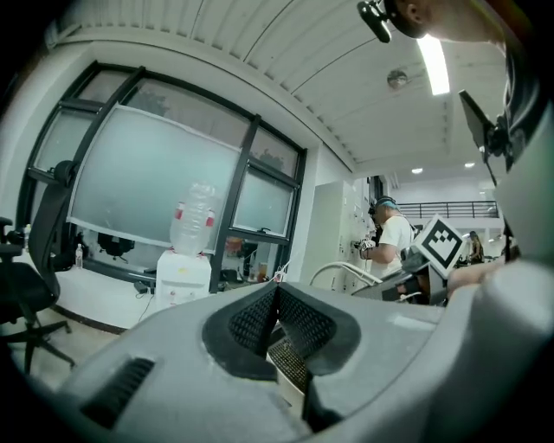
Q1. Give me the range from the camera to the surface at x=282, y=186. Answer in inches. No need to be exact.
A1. 72 inches.

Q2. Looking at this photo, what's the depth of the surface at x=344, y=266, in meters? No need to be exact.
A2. 0.21 meters.

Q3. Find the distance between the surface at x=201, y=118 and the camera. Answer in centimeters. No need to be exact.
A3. 116 centimeters.

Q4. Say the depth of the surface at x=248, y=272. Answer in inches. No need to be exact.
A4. 67 inches.

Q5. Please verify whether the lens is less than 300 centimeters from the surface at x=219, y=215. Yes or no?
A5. Yes.

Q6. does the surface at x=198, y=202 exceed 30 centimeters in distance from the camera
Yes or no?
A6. Yes.

